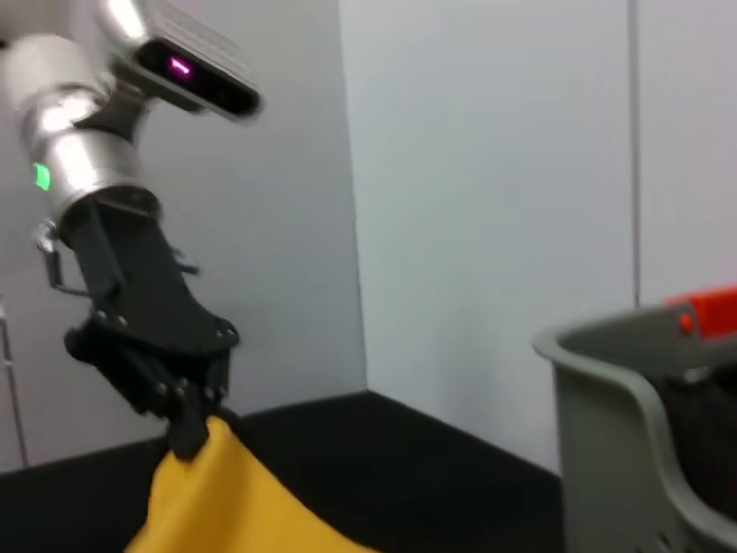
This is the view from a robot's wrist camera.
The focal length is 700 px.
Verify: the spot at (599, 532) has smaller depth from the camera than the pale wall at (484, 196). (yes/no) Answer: Yes
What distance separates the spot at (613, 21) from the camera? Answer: The camera is 51.1 cm from the spot at (613, 21).
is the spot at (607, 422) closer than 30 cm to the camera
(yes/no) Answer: Yes
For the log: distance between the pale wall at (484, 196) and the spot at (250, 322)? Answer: The distance is about 31.0 cm.
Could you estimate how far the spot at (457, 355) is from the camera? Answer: About 72.3 cm from the camera.
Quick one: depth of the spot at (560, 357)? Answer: Close to 26.2 cm.
